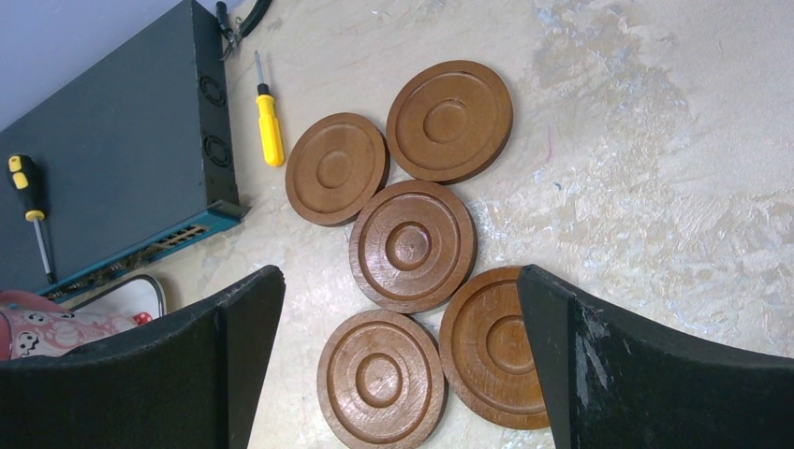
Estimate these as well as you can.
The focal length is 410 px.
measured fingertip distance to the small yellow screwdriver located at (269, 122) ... 32.7 cm
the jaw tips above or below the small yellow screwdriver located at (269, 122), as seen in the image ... below
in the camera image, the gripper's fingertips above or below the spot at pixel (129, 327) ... above
